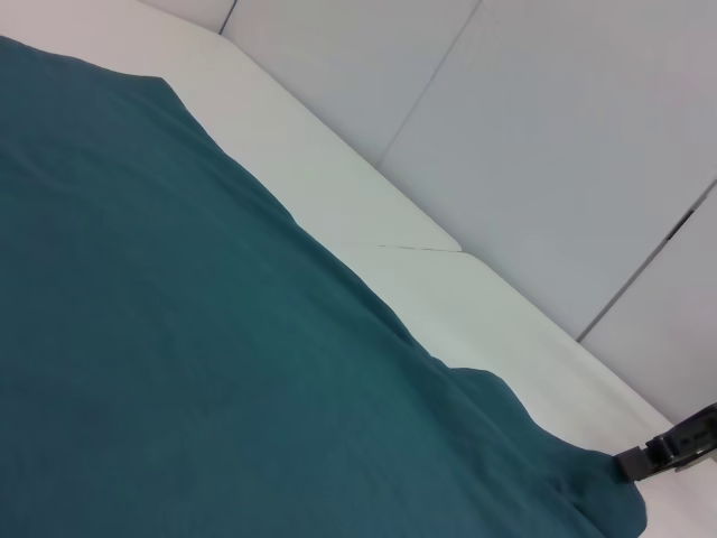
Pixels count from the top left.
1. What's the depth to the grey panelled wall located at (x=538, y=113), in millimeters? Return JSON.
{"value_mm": 874}
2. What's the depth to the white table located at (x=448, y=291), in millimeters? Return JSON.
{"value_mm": 729}
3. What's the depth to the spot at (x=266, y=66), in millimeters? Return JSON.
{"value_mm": 1127}
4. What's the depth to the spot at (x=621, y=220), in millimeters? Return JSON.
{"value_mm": 826}
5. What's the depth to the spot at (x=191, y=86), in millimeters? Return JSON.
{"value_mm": 821}
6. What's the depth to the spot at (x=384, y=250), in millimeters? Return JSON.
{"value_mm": 727}
